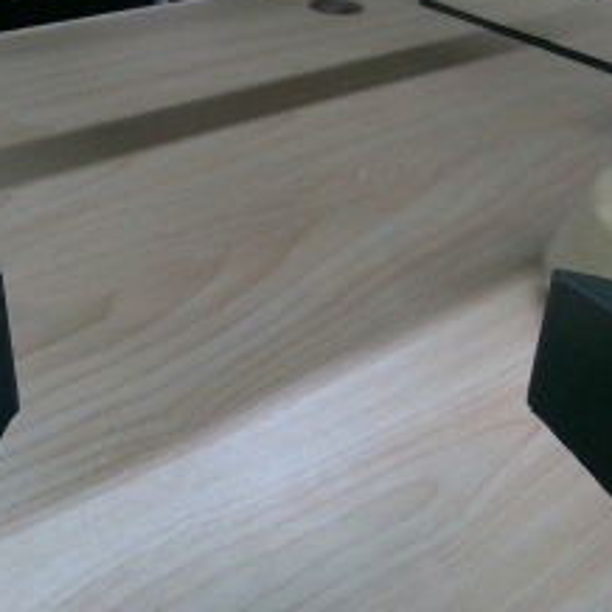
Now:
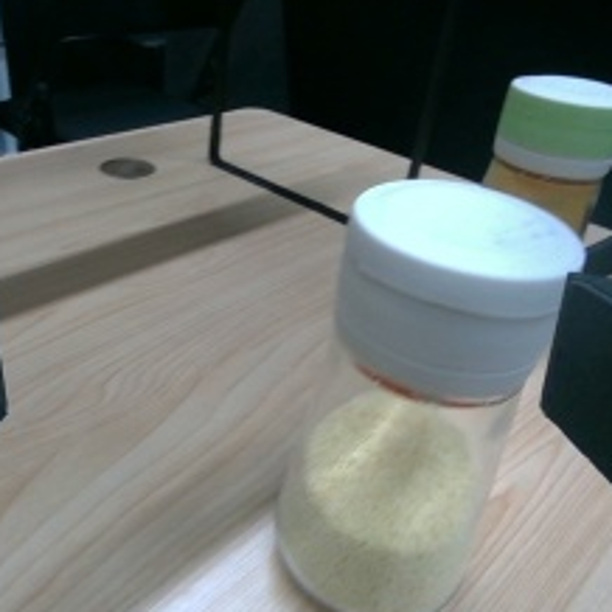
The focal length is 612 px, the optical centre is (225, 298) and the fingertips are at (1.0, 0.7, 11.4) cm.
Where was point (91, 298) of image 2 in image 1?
[320, 110]
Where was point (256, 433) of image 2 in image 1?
[505, 215]
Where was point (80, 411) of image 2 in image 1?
[338, 187]
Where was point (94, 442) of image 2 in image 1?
[355, 209]
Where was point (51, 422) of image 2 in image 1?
[314, 194]
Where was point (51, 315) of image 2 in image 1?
[292, 119]
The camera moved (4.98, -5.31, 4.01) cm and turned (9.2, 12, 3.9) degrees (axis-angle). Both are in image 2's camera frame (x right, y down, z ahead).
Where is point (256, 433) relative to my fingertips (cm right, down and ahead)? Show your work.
Match in image 1: (505, 215)
Lens distortion: small
With the camera's turn undone = (505, 215) rotated by (-9.2, -12, -3.9) degrees = (357, 303)
Disparity in y = 303 - 433 = -130 px
Pixels from centre = 303 - 298 = 5 px
Depth = (focal length · move down - pixels from centre · move ahead) / disparity = (612 · (-5.31) - 5 · 4.01) / (-130) = (-3249.72 - 20.05) / (-130) = -3269.77 / (-130) = 25.2 cm
Right of the camera = (x - centre x) · depth / focal length = (256 - 225) · 25.2 / 612 = 1.3 cm
Down from the camera = (y - centre y) · depth / focal length = (433 - 298) · 25.2 / 612 = 5.6 cm
From the fingertips = (right, down, depth) - fingertips = (1.3, 5.6, 25.2) - (1.0, 0.7, 11.4) = (0.3, 4.9, 13.8) cm
Between the fingers? no
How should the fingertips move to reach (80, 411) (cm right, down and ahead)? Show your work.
Match in image 1: (338, 187)
Lens distortion: small
With the camera's turn undone = (338, 187) rotated by (-9.2, -12, -3.9) degrees = (203, 285)
Disparity in y = 285 - 411 = -126 px
Pixels from centre = 285 - 298 = -13 px
Depth = (focal length · move down - pixels from centre · move ahead) / disparity = (612 · (-5.31) - (-13) · 4.01) / (-126) = (-3249.72 - (-52.13)) / (-126) = -3197.59 / (-126) = 25.4 cm
Right of the camera = (x - centre x) · depth / focal length = (80 - 225) · 25.4 / 612 = -6.0 cm
Down from the camera = (y - centre y) · depth / focal length = (411 - 298) · 25.4 / 612 = 4.7 cm
From the fingertips = (right, down, depth) - fingertips = (-6.0, 4.7, 25.4) - (1.0, 0.7, 11.4) = (-7.0, 4.0, 14.0) cm
Between the fingers? no
